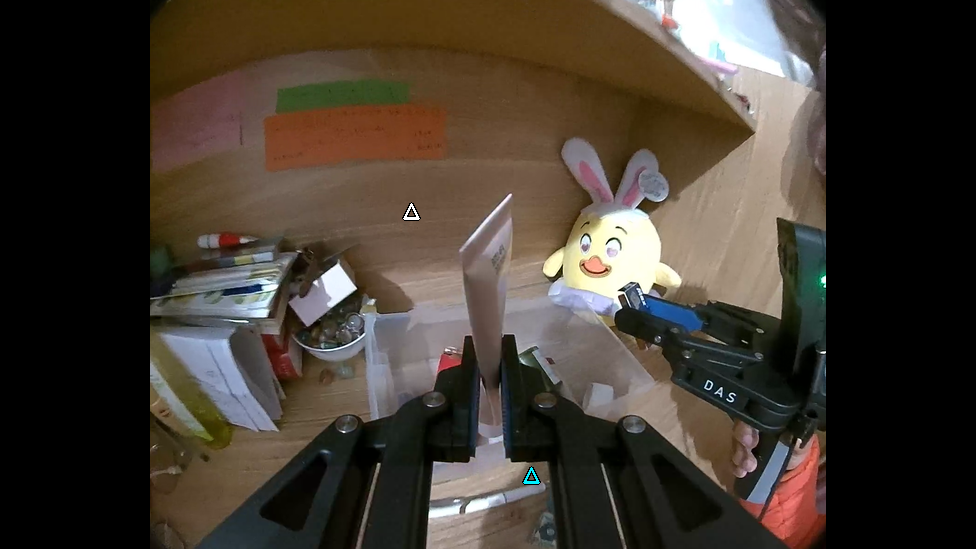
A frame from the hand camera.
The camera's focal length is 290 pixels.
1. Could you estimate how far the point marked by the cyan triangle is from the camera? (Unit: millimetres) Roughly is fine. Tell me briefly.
The camera is 217 mm from the point marked by the cyan triangle.
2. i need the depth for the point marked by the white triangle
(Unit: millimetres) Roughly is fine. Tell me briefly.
I'd estimate 330 mm.
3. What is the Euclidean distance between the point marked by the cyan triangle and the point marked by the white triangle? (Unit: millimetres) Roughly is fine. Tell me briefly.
Roughly 317 mm in a straight line.
